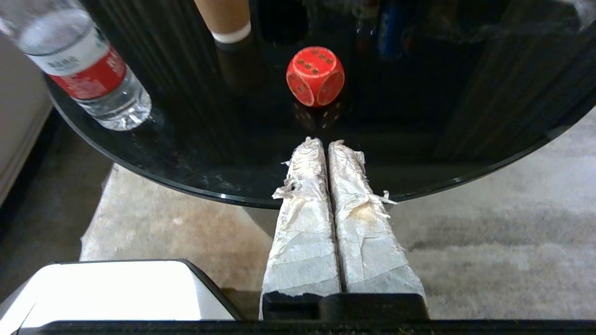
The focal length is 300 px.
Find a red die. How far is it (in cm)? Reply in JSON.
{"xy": [315, 76], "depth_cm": 31.5}
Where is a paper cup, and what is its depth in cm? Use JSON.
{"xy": [226, 21], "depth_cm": 39.8}
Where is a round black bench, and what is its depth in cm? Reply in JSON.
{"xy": [465, 139], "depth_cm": 31.8}
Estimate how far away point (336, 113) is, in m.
0.350
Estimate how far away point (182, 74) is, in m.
0.405
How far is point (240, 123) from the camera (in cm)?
35.3
